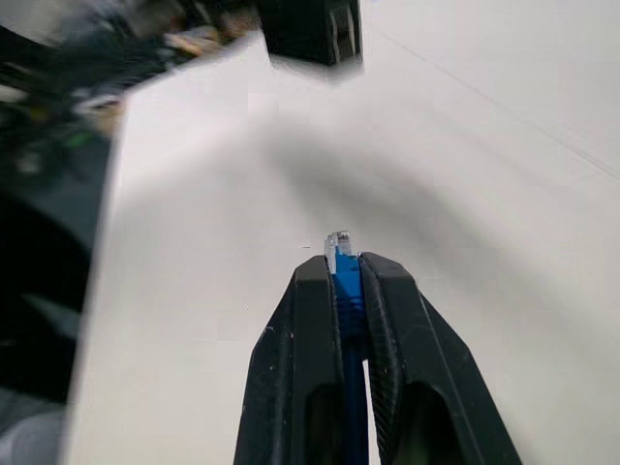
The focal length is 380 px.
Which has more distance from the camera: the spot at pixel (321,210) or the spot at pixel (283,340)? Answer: The spot at pixel (321,210).
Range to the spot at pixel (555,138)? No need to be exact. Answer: It's 0.27 m away.
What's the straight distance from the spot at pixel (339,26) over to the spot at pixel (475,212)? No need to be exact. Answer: Just about 0.15 m.
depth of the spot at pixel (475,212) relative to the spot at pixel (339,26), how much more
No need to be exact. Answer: Something like 0.10 m.
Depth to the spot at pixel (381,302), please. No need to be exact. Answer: Estimated at 0.07 m.
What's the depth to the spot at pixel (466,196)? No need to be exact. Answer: Roughly 0.26 m.
